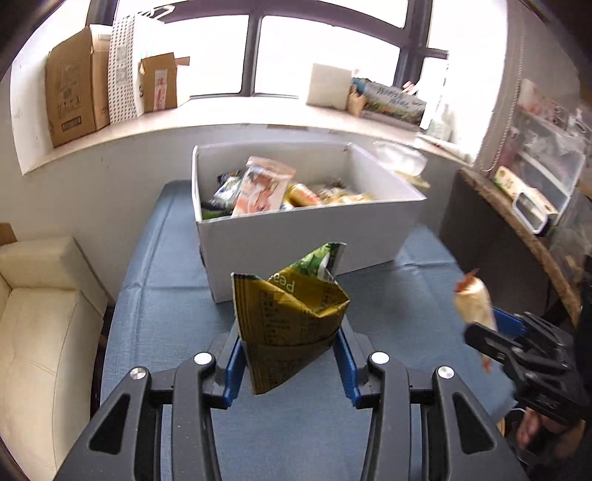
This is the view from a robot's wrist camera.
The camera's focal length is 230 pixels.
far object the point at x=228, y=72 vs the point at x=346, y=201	point at x=228, y=72
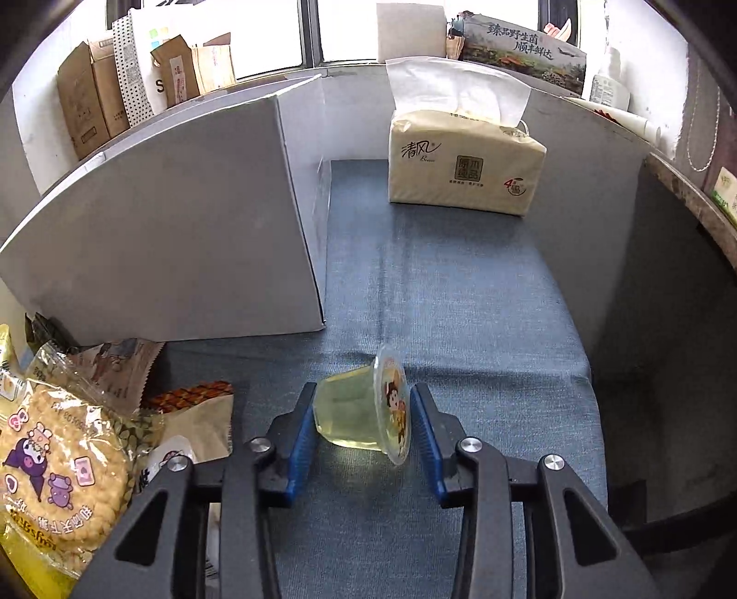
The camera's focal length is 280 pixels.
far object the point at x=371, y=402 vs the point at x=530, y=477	point at x=371, y=402
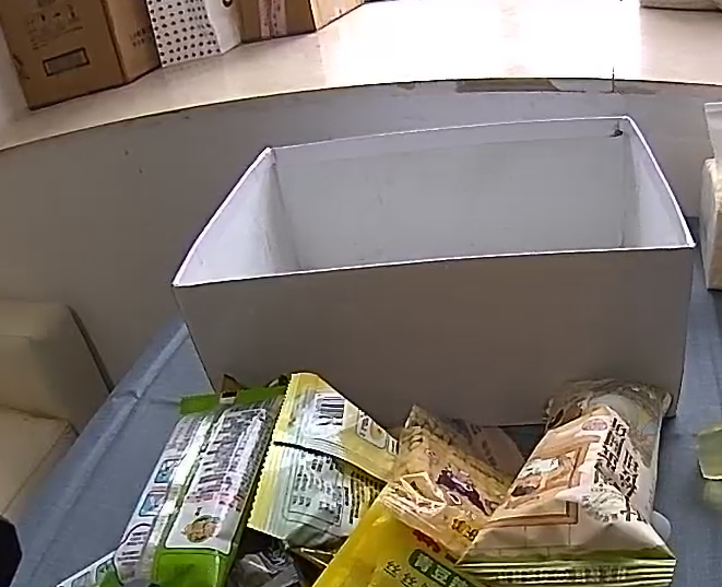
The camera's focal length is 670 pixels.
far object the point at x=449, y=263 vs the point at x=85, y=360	point at x=85, y=360
